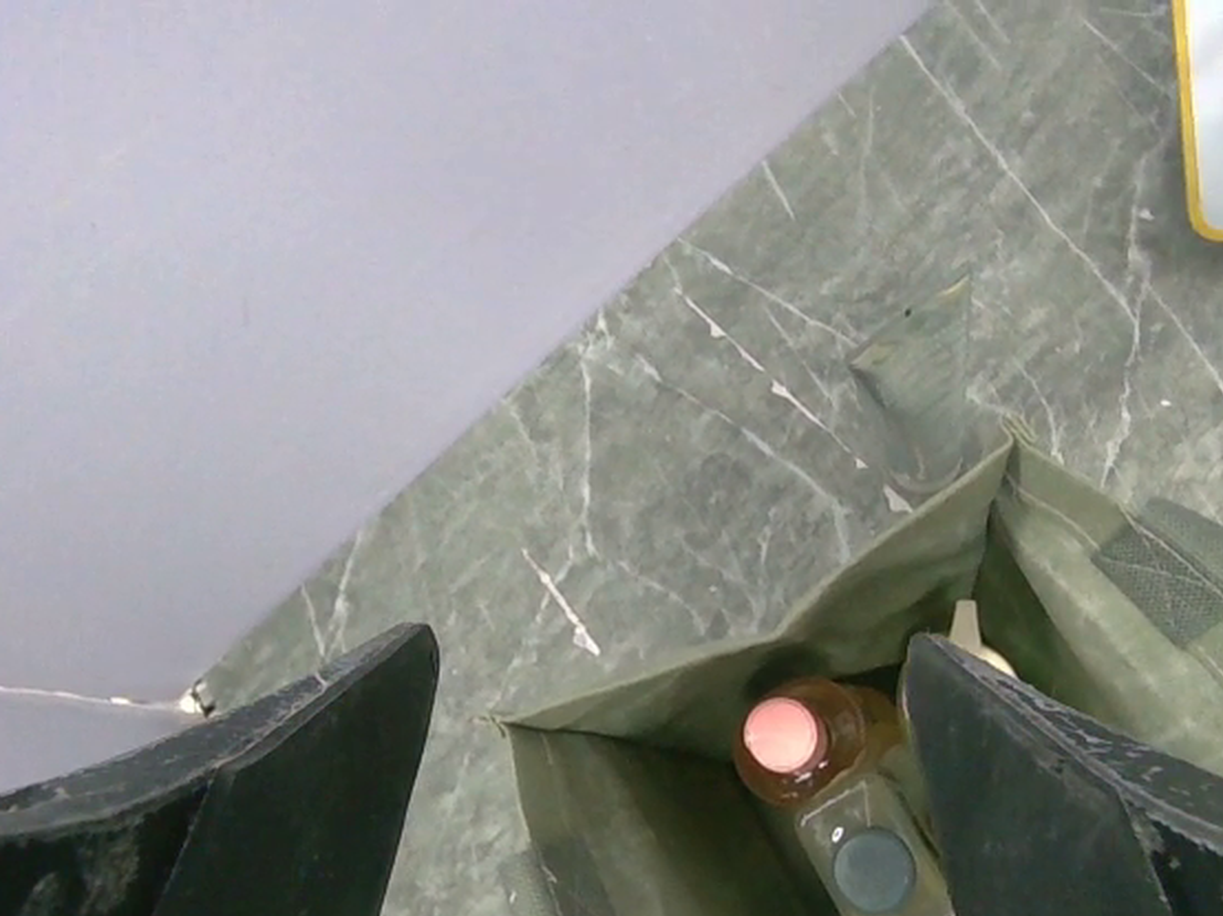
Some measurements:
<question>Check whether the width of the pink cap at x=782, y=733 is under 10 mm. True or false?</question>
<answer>false</answer>
